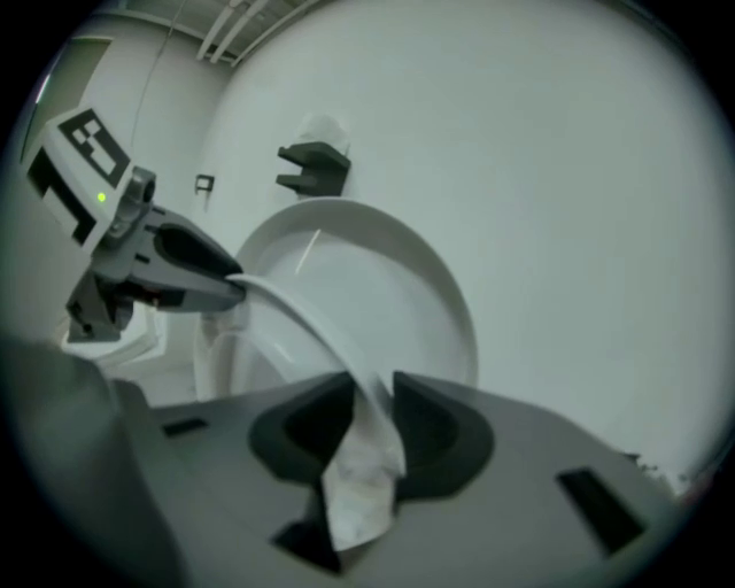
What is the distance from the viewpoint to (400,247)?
0.504 feet

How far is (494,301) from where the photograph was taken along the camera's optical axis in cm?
26.3

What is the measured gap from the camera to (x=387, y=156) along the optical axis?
1.013 feet

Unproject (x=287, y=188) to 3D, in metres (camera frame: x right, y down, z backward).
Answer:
(-0.259, -0.301, -0.451)

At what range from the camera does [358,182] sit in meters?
0.346

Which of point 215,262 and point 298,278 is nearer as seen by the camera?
point 215,262

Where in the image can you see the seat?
[301,312]

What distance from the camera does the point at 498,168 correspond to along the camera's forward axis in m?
0.224

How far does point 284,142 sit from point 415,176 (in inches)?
19.36

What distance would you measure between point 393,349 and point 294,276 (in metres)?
0.147

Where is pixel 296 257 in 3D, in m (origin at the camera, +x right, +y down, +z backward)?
(-0.095, -0.038, -0.205)

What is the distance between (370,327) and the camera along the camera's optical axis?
171mm

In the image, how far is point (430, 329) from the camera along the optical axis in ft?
0.485

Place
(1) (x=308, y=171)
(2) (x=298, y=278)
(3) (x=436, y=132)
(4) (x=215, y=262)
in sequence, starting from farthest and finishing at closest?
(1) (x=308, y=171), (3) (x=436, y=132), (2) (x=298, y=278), (4) (x=215, y=262)

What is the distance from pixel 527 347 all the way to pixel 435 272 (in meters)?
0.279

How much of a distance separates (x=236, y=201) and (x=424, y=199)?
82.8cm

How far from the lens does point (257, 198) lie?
0.530 metres

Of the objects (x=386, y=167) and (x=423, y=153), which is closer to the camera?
(x=423, y=153)
